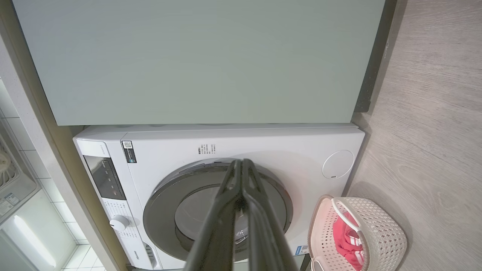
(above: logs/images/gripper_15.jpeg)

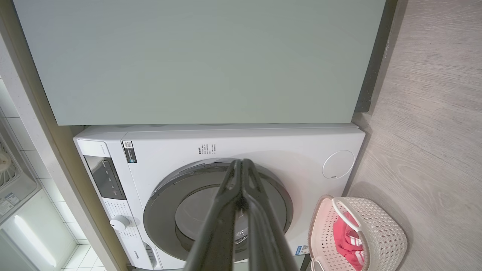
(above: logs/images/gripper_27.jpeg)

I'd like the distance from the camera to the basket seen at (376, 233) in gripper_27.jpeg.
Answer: I'd say 45.4 cm.
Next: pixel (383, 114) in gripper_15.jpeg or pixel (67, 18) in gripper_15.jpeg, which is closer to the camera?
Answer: Pixel (67, 18) in gripper_15.jpeg is closer.
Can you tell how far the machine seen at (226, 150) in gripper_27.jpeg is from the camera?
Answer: Roughly 53.4 cm.
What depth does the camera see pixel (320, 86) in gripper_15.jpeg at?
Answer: Pixel (320, 86) in gripper_15.jpeg sits about 49.9 cm away.
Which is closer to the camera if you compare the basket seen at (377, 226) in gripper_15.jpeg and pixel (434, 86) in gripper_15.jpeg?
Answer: Pixel (434, 86) in gripper_15.jpeg is closest.
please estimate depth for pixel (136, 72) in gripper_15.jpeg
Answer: The depth is 42.4 cm.
